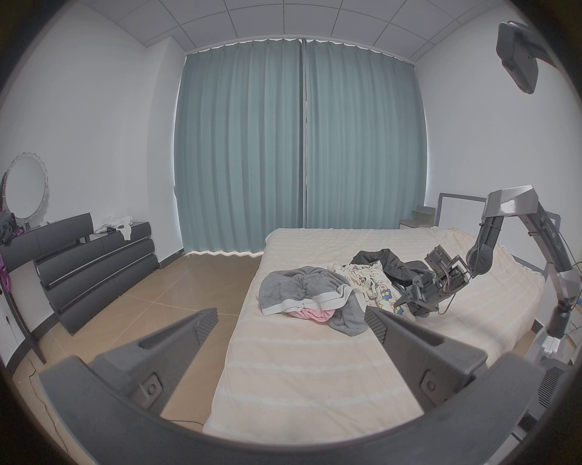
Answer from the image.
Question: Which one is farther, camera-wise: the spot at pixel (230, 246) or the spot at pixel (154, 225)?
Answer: the spot at pixel (230, 246)

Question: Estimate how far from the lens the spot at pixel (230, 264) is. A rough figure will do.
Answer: 6 feet

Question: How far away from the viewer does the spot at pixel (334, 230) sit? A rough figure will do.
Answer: 5 feet

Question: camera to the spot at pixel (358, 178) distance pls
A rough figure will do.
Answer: 6 feet

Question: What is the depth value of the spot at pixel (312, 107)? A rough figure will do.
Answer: 5 feet

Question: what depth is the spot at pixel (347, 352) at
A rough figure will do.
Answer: 1 foot

